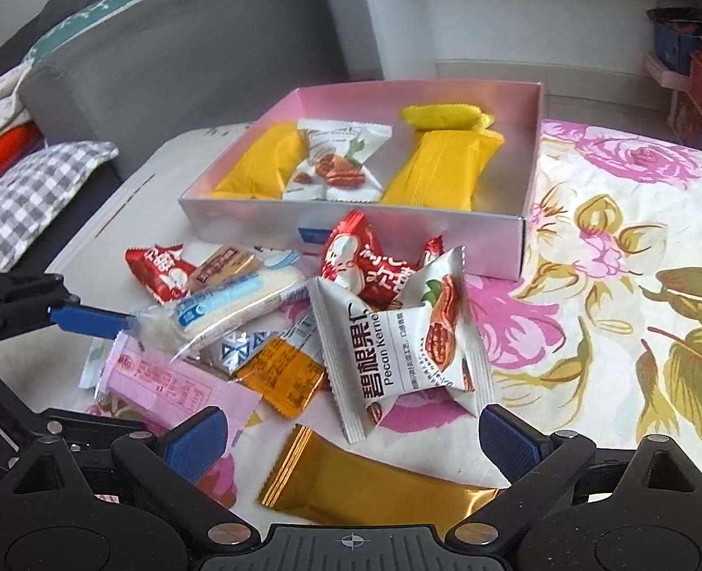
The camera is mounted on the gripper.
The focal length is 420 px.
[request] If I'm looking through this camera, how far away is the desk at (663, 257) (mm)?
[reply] about 213 mm
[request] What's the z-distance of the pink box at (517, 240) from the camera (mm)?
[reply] about 206 mm
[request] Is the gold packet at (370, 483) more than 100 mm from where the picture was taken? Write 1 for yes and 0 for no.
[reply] 1
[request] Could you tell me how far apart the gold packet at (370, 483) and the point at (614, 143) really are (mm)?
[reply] about 333 mm
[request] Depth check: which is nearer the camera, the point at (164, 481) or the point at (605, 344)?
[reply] the point at (164, 481)
